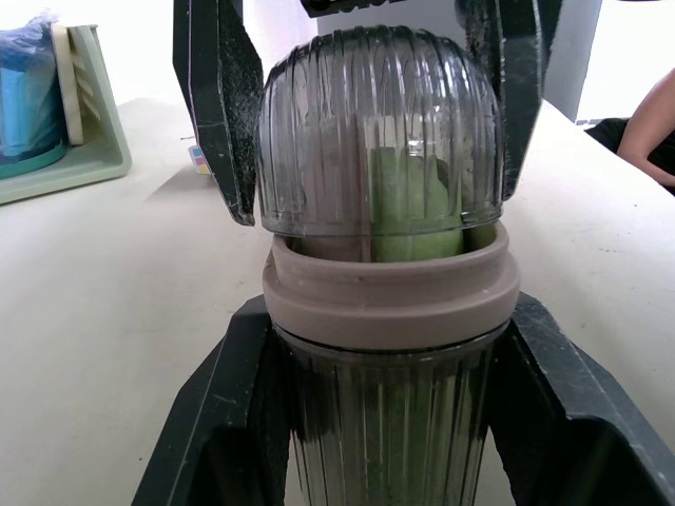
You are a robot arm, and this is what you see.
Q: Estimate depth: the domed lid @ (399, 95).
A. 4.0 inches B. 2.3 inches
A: B.
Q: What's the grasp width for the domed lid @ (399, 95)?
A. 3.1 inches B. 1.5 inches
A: B.
